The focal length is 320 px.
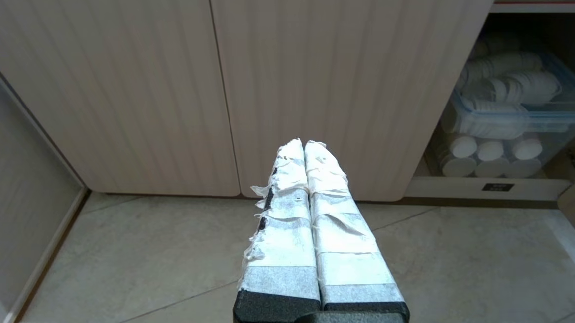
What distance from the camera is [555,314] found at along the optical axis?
707 mm

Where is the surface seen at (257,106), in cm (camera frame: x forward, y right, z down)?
(63.3, -6.0, -10.6)

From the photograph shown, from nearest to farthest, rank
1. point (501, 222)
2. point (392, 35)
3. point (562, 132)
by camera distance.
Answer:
point (392, 35) < point (562, 132) < point (501, 222)

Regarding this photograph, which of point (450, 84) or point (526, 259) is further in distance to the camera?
point (526, 259)

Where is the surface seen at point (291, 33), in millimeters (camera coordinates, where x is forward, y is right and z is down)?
(521, 6, -204)

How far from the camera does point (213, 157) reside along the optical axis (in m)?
0.749

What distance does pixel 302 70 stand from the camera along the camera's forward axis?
0.572 metres

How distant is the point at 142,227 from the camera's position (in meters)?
0.845

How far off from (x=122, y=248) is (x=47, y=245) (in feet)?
0.586

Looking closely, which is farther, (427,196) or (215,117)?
(427,196)

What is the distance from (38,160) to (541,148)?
3.895ft

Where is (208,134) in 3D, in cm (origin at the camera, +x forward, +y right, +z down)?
(69.3, -17.0, -5.8)

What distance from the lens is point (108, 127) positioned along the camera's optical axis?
0.687m

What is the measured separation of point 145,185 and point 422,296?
0.736 metres

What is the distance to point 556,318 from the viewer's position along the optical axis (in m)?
0.702

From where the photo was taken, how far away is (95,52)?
21.79 inches

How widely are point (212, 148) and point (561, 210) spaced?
0.881m

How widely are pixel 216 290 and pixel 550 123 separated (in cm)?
80.8

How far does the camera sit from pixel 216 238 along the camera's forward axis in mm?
825

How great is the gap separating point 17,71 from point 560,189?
123.8 centimetres

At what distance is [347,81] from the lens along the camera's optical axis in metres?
0.586

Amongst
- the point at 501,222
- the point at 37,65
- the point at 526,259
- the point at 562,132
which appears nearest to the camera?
the point at 37,65

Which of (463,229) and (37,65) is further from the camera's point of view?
(463,229)
